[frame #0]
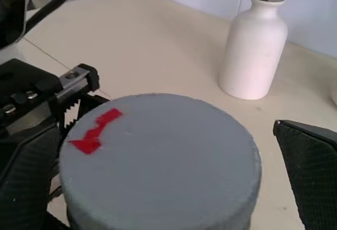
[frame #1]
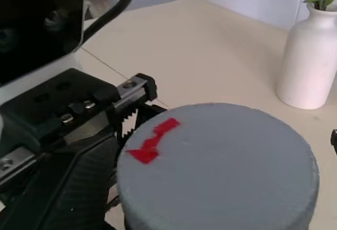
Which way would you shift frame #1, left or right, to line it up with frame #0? left
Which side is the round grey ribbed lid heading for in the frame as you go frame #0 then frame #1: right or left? right
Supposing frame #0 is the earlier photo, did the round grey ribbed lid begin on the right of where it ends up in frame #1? no
